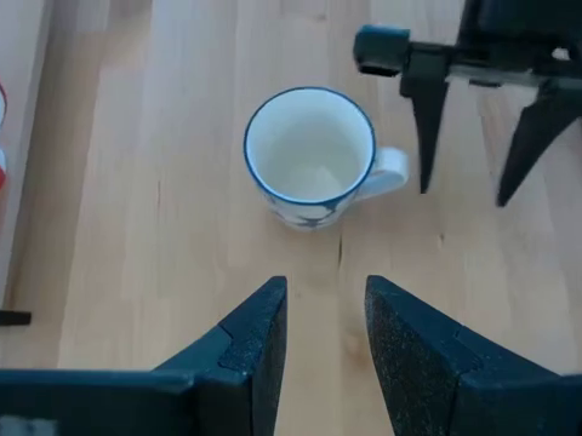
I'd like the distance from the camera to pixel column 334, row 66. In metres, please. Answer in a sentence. Pixel column 334, row 66 sits 0.396 m from the camera.
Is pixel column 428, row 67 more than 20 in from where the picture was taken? no
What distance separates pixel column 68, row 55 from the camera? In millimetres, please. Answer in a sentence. The range from the camera to pixel column 68, row 55 is 412 mm.
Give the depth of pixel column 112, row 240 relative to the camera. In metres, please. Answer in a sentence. Seen from the camera, pixel column 112, row 240 lies at a depth of 0.350 m.
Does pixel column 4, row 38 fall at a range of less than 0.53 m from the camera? yes
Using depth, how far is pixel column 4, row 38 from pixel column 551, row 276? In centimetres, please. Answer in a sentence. The straight-line distance between pixel column 4, row 38 and pixel column 551, row 276 is 53.8 cm.
